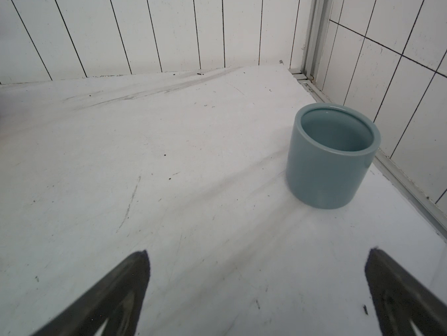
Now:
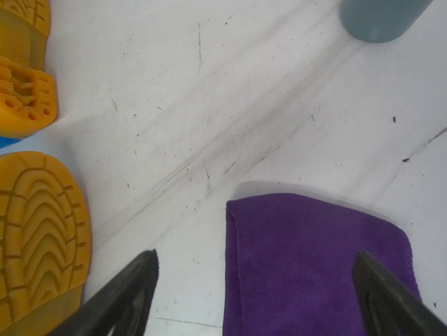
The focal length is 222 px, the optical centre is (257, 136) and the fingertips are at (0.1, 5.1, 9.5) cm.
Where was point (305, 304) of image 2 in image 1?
out of view
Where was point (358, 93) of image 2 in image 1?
[314, 268]
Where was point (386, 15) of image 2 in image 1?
[327, 180]
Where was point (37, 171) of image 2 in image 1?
out of view
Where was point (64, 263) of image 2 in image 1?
out of view
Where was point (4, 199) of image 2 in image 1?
out of view
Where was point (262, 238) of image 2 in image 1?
out of view
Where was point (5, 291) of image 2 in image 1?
out of view
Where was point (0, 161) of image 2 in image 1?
out of view
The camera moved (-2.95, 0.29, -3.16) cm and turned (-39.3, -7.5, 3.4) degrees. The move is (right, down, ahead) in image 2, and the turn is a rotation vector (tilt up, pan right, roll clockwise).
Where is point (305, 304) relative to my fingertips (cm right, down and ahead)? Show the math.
In image 1: out of view, so can't triangulate
Depth by eye ≈ 18.7 cm
Right of the camera ≈ 4.0 cm
Down from the camera ≈ 13.2 cm
From the fingertips = (right, down, depth) - fingertips = (4.0, 13.2, 18.7) - (0.1, 5.1, 9.5) = (3.9, 8.1, 9.2) cm
Is that point where the fingertips would close? no
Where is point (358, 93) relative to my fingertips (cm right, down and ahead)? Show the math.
In image 1: (314, 268)
Lens distortion: small
With the camera's turn undone = (314, 268) rotated by (39.3, 7.5, -3.4) degrees = (340, 100)
Shift in x = 340 - 358 = -18 px
Pixels from centre = 340 - 257 = 83 px
Depth = (focal length × move right - pixels from centre × move ahead) / shift = (222 × (-2.95) - 83 × (-3.16)) / (-18) = (-654.9 - (-262.28)) / (-18) = -392.62 / (-18) = 21.8 cm
Right of the camera ≈ 9.9 cm
Down from the camera ≈ -3.9 cm
From the fingertips = (right, down, depth) - fingertips = (9.9, -3.9, 21.8) - (0.1, 5.1, 9.5) = (9.8, -9.0, 12.3) cm
Is that point where the fingertips would close? no
